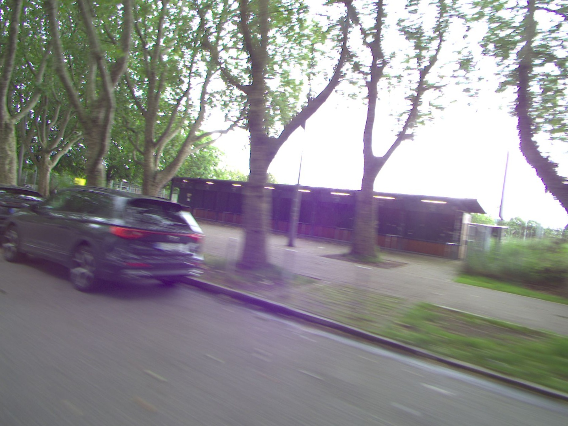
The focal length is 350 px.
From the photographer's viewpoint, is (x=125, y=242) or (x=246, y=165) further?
(x=246, y=165)

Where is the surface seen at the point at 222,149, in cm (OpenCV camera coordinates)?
(-792, -793, 4659)

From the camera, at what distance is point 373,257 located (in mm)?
13658

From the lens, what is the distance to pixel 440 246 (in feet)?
65.8

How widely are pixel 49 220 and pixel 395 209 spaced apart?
17452 millimetres

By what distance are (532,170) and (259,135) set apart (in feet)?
29.4

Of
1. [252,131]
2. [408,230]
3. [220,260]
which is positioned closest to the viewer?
[252,131]

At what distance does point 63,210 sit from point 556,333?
30.6ft

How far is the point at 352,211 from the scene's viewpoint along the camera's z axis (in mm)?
23414

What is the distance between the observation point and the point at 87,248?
601 cm

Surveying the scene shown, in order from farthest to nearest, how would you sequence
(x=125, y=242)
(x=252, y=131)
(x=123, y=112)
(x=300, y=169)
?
(x=123, y=112)
(x=300, y=169)
(x=252, y=131)
(x=125, y=242)

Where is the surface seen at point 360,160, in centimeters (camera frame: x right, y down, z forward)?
(312, -203, 1406)

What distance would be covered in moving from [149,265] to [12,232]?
3.73 meters

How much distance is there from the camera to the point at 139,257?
5577 millimetres

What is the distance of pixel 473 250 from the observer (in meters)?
14.6

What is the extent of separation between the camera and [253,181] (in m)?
8.10

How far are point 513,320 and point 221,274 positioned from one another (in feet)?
20.1

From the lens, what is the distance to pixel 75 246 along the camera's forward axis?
19.8ft

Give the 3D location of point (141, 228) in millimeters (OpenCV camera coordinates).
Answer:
(-2237, 244, 5656)

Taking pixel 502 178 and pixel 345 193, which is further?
pixel 345 193

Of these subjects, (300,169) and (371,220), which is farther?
(300,169)

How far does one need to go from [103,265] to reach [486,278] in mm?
12127

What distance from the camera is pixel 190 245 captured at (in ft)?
20.7
